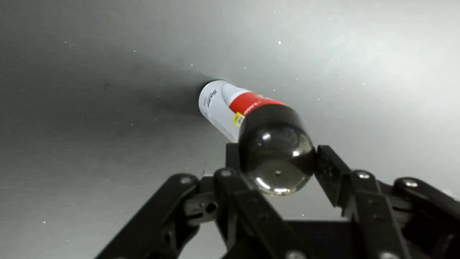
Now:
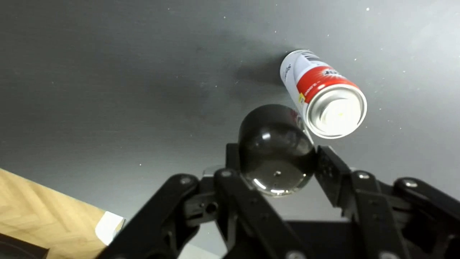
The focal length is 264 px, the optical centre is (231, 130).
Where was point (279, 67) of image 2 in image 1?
[197, 99]
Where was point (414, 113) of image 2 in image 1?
[333, 137]
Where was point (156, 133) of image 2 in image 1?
[63, 183]
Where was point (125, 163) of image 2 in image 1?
[23, 224]
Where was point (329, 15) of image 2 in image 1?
[244, 48]
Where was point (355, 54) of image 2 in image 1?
[273, 85]
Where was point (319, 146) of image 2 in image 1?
on the gripper
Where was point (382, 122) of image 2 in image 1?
hidden
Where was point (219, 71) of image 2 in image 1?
[133, 108]
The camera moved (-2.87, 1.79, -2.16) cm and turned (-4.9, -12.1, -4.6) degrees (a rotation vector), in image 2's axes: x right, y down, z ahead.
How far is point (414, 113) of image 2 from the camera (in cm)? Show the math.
Match in image 1: (333, 137)
Lens distortion: small
Without the rotation = (333, 137) rotated by (4.9, 12.1, 4.6) degrees = (404, 125)
Disparity in y = 125 - 113 = 12 px
Pixels from centre = 125 - 130 = -5 px
Depth = (focal length · move down - pixels from centre · move ahead) / disparity = (264 · 1.79 - (-5) · (-2.16)) / 12 = (472.56 - 10.8) / 12 = 461.76 / 12 = 38.5 cm
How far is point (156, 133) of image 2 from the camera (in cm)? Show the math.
Match in image 1: (63, 183)
Lens distortion: small
Without the rotation = (63, 183) rotated by (4.9, 12.1, 4.6) degrees = (132, 146)
Disparity in x = 132 - 156 = -24 px
Pixels from centre = 132 - 231 = -99 px
Depth = (focal length · move right - pixels from centre · move ahead) / disparity = (264 · (-2.87) - (-99) · (-2.16)) / (-24) = (-757.68 - 213.84) / (-24) = -971.52 / (-24) = 40.5 cm
